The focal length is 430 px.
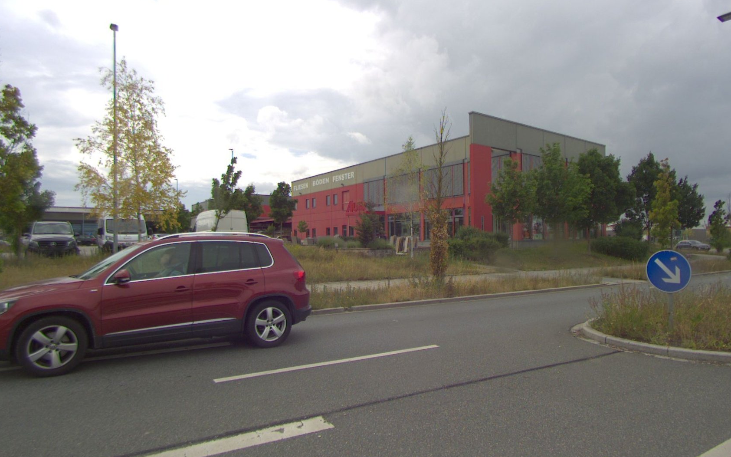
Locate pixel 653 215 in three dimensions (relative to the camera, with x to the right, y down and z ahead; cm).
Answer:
(1605, -70, 2404)

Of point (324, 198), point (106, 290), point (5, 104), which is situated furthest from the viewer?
point (324, 198)

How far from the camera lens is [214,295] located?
5811 millimetres

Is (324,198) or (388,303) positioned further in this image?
(324,198)

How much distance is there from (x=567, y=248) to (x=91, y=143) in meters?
32.7

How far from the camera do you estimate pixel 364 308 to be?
9.81 m

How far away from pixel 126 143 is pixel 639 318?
1486 cm

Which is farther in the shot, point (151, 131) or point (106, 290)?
point (151, 131)

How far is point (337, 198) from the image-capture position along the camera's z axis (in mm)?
64660

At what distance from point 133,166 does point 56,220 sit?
76.4m

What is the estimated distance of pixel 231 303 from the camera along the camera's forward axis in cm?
590

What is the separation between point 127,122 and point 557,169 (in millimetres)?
26201

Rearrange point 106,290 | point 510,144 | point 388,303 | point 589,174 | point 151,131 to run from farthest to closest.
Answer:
point 510,144
point 589,174
point 151,131
point 388,303
point 106,290

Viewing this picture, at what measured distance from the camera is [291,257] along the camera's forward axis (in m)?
6.53

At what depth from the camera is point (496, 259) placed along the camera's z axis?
89.1 feet

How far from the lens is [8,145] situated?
8.11 m

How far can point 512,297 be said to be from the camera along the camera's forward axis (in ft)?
38.5

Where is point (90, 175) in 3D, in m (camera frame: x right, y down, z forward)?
(-9.15, -1.70, 14.09)

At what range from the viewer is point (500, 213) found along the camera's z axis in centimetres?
2745

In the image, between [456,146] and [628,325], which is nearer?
[628,325]

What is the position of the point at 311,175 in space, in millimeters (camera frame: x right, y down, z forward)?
(-8937, -8346, 70938)

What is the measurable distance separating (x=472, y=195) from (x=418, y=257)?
51.7 ft

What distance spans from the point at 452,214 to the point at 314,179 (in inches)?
1193
